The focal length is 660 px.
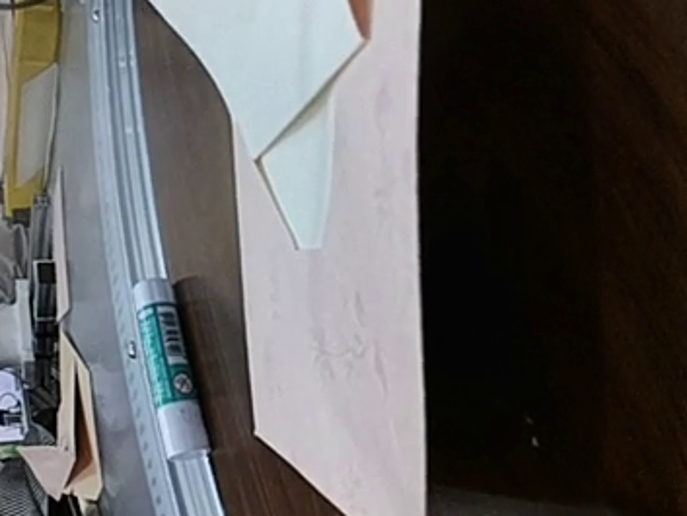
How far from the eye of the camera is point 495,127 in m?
0.116

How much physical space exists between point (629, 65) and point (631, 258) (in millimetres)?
29

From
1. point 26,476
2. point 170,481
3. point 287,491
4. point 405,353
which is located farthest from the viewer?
point 26,476

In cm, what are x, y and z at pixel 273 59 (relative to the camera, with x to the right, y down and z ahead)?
(-1.7, -4.7, 15.2)

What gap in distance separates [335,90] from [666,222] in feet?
0.244

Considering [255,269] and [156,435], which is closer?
[255,269]

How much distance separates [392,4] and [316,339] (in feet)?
0.278

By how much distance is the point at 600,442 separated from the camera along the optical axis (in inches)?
3.89

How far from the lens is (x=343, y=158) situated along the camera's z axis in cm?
13.6

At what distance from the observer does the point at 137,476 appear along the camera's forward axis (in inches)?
16.24

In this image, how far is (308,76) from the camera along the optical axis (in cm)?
14.2

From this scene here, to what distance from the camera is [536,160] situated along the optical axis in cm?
10.8

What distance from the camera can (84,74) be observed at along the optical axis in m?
0.557

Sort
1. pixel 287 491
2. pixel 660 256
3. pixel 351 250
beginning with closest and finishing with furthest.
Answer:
pixel 660 256, pixel 351 250, pixel 287 491

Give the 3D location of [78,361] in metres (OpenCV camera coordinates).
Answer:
(-0.264, 0.105, 0.620)

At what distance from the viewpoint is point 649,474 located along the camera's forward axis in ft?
0.297

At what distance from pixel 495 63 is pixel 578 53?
0.065 feet

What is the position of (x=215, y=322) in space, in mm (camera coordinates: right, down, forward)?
(-50, 25, 256)

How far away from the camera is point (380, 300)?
12.6 centimetres

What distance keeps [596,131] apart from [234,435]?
0.194 m

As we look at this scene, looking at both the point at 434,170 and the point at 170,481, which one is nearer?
the point at 434,170

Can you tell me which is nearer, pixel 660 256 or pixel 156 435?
pixel 660 256

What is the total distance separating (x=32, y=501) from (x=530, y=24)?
1042 millimetres
